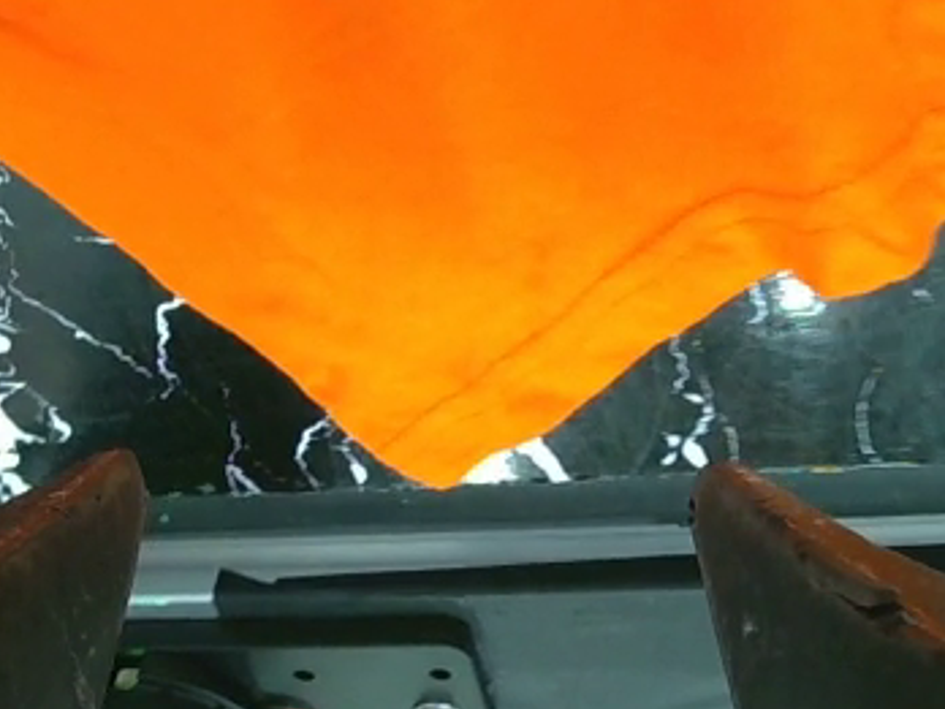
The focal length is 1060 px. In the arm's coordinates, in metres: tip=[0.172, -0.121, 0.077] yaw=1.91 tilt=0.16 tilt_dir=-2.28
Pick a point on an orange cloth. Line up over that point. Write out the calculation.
Orange cloth: at (468, 28)
Spot straight below the gripper: (452, 209)
Gap right in the image ≈ 0.002 m
Gap up in the image ≈ 0.038 m
Image right, in the arm's axes = (cos(yaw), sin(yaw)) = (cos(1.91), sin(1.91)) = (-0.333, 0.943)
Image up, in the arm's axes = (-sin(yaw), cos(yaw)) = (-0.943, -0.333)
Move = gap right · image right + gap up · image up = 0.002 · (-0.333, 0.943) + 0.038 · (-0.943, -0.333) = (-0.036, -0.011) m
Goal = tip + move = (0.172, -0.121) + (-0.036, -0.011) = (0.136, -0.132) m
Distance to move = √((-0.036)² + (-0.011)²) = 0.038 m
Lined up already (within 0.02 m)? 0.038 ≥ 0.02, so no
